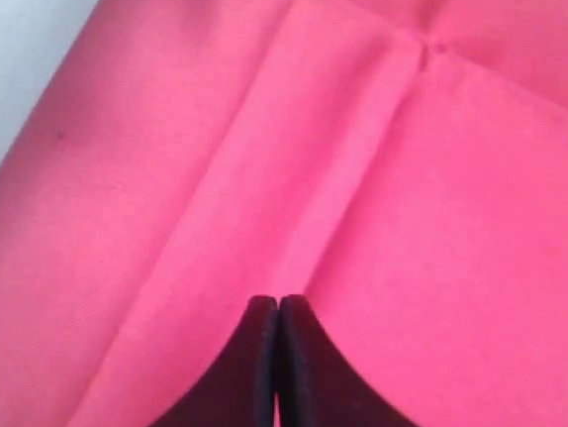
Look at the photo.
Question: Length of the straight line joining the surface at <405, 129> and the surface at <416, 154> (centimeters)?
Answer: 1.1

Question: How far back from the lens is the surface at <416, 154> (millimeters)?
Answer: 193

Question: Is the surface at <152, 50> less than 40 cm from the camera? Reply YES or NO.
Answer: YES.

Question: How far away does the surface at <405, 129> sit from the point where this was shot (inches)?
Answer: 7.6

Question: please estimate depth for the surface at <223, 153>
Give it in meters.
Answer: 0.195

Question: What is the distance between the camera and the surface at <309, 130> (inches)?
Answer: 7.7

